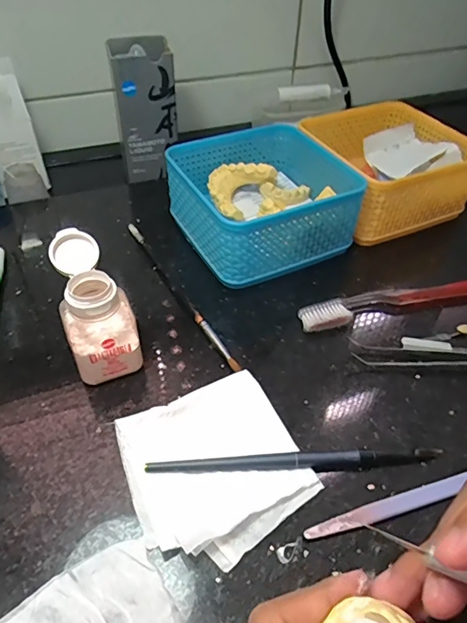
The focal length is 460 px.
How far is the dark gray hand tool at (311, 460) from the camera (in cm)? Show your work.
Edge pixels: (144, 468), (434, 459)
True size parallel to the image plane ≈ 16.4 cm
Apparent size = √((434 - 144)² + (468 - 459)²) = 290 px
Depth = focal length · true size / apparent size = 460 · 16.4 / 290 = 26.0 cm
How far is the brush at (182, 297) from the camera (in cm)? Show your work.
Edge pixels: (127, 225), (237, 371)
True size parallel to the image plane ≈ 14.3 cm
Apparent size = √((237 - 127)² + (371 - 225)²) = 183 px
Depth = focal length · true size / apparent size = 460 · 14.3 / 183 = 35.9 cm
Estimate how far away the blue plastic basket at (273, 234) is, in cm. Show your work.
Edge pixels: (167, 186), (367, 186)
True size parallel to the image plane ≈ 17.2 cm
Apparent size = 367 - 167 = 200 px
Depth = focal length · true size / apparent size = 460 · 17.2 / 200 = 39.6 cm
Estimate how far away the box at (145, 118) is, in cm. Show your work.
Edge pixels: (135, 36), (157, 179)
True size parallel to the image plane ≈ 14.3 cm
Apparent size = √((157 - 135)² + (179 - 36)²) = 145 px
Depth = focal length · true size / apparent size = 460 · 14.3 / 145 = 45.4 cm
